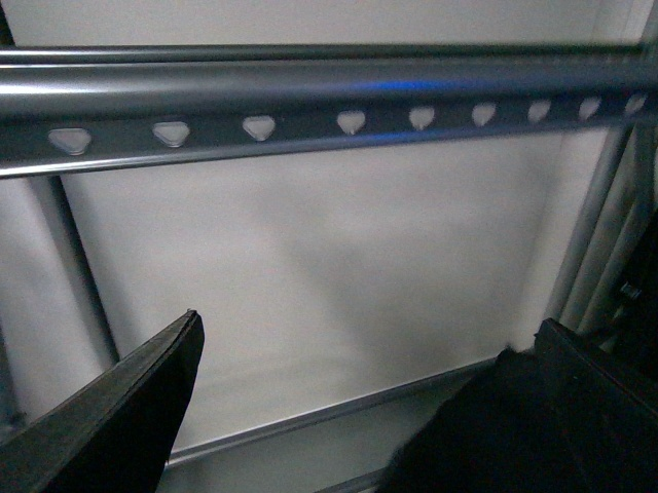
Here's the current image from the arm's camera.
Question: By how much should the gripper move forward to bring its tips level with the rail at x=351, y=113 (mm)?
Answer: Approx. 202 mm

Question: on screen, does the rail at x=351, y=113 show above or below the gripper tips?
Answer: Above

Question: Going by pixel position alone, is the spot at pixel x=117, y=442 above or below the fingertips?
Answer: Below

